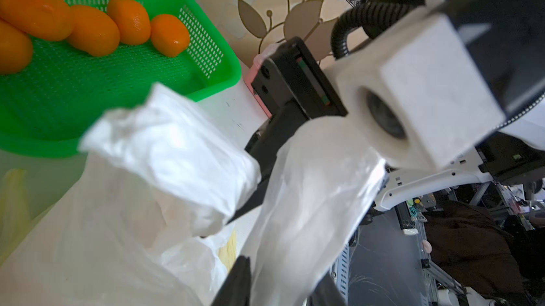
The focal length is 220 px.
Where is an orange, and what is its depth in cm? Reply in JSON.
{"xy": [127, 13], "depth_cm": 38.2}
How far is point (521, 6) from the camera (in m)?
0.05
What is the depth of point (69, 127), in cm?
31.6
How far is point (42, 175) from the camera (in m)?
0.28
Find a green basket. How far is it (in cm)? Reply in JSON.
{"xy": [32, 110], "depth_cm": 29.7}
